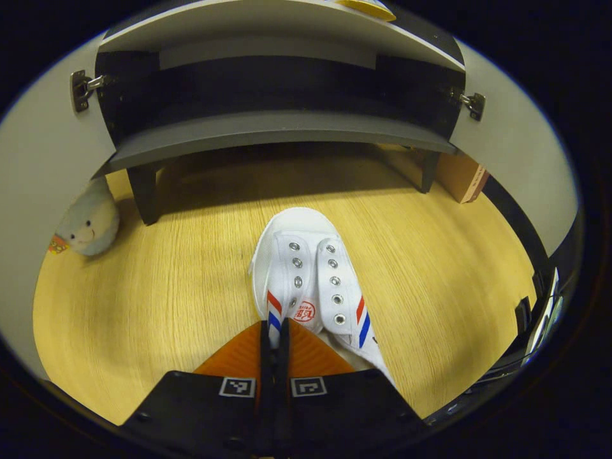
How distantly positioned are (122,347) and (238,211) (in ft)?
0.794

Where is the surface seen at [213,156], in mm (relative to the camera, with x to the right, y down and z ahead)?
(-167, -157, 328)

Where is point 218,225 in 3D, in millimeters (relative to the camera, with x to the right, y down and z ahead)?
(-107, -6, 234)

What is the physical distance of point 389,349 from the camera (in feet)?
0.542

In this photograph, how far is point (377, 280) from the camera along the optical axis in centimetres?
21.7

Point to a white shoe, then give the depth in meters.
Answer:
(308,274), 0.158 meters

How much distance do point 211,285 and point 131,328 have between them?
0.112 m

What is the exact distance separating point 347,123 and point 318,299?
0.658 ft

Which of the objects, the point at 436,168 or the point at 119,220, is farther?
the point at 436,168

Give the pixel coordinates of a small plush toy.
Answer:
[88, 220]

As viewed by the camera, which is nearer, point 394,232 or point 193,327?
point 193,327

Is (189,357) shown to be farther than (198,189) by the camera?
No

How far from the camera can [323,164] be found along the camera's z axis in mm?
348

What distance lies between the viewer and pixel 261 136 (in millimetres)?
157

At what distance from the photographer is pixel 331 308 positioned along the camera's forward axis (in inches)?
5.52

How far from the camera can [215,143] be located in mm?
147

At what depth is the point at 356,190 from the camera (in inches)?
12.30

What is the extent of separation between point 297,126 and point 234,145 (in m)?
0.062

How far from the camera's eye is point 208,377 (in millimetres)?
56

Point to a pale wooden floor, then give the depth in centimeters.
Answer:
[152, 299], 15.7 centimeters

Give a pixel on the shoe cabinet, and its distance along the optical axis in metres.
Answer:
[274, 124], 0.165 metres
